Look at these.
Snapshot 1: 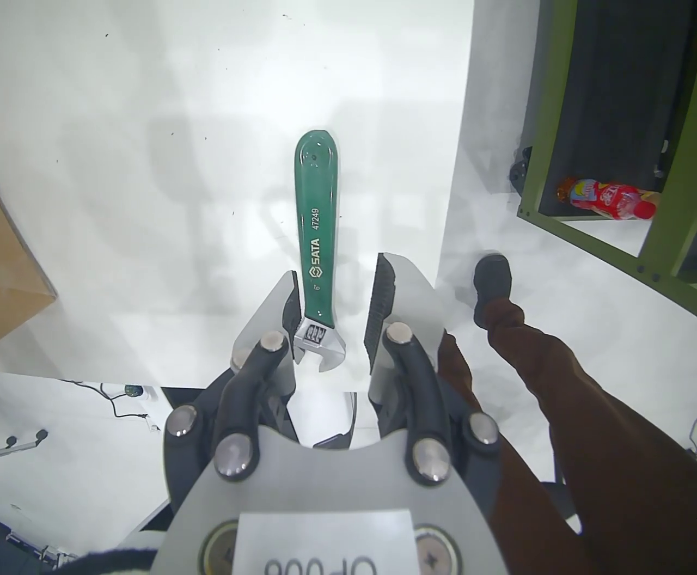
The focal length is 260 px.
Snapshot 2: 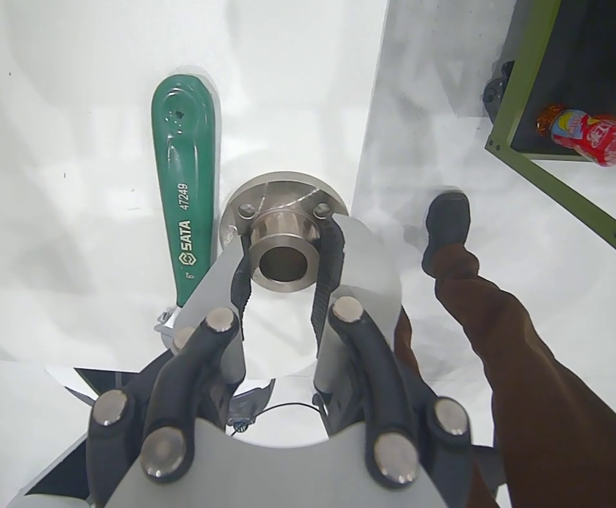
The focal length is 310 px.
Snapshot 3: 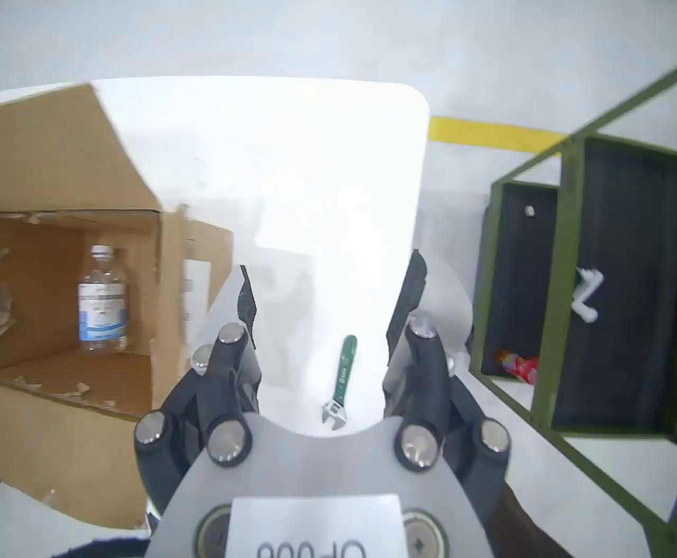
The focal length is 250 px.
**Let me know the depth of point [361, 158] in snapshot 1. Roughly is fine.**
13 cm

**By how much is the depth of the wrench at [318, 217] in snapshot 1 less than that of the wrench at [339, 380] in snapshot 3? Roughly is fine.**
27 cm

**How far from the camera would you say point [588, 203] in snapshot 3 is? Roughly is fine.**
52 cm

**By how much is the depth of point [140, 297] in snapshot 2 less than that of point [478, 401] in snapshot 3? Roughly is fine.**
80 cm

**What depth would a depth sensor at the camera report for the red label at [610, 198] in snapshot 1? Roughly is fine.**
46 cm

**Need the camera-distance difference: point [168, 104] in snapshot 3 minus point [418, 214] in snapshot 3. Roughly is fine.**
-56 cm

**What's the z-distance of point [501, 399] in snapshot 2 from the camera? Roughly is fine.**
51 cm

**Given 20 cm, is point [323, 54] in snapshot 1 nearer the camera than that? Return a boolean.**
true

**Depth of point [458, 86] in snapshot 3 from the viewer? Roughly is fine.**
98 cm

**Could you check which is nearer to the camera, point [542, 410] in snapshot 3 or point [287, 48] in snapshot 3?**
point [542, 410] in snapshot 3

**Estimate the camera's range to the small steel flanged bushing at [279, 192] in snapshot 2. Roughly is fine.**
12 cm

